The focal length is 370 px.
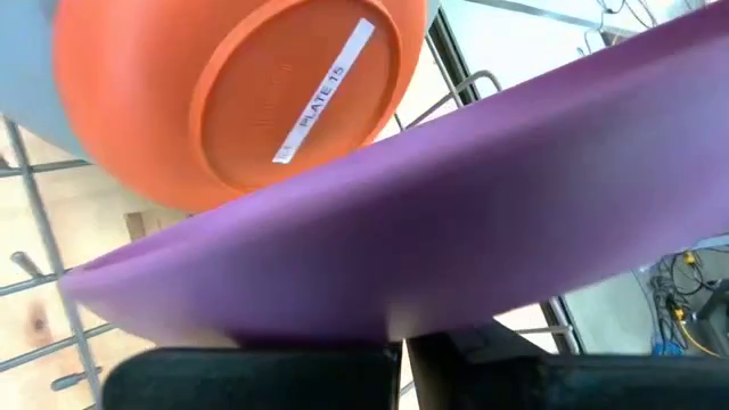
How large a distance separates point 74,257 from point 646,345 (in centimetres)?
247.5

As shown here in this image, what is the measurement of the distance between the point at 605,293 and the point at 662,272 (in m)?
0.627

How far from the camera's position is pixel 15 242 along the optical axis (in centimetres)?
21.2

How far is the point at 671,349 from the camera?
198.7cm

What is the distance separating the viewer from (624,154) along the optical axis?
0.149ft

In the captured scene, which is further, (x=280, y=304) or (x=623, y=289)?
(x=623, y=289)

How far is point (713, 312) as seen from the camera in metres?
2.140

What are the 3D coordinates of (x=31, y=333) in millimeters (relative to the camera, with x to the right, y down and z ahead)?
(-187, 70, 203)

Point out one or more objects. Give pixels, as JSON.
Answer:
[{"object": "orange plate", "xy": [245, 91]}]

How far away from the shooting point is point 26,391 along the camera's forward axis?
0.195 metres

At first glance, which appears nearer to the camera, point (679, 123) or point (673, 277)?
point (679, 123)

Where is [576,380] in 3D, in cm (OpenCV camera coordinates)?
(2.0, 1.7, 3.5)

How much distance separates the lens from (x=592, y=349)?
1.710m

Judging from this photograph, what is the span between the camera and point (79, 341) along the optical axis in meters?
0.211

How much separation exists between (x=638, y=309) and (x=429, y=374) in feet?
8.158

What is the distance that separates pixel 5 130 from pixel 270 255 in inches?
11.00

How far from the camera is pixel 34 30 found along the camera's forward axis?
0.426 feet
